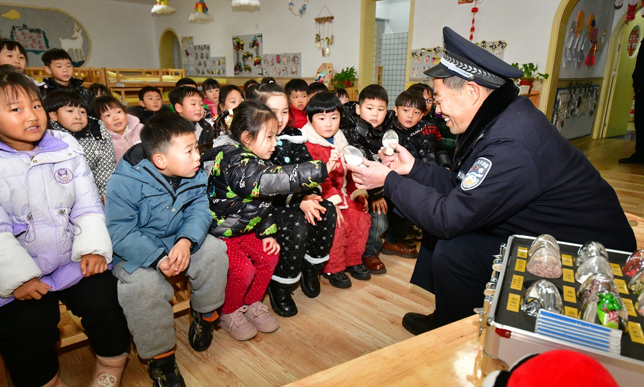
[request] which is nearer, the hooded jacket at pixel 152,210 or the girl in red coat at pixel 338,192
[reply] the hooded jacket
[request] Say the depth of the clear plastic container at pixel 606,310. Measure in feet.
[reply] 2.9 feet
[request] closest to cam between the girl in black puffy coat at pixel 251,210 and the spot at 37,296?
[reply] the spot at 37,296
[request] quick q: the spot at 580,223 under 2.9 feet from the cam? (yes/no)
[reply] no
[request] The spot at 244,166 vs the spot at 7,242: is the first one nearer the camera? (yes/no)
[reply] no
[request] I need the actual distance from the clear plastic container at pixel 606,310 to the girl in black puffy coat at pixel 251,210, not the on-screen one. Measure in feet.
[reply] 3.7 feet
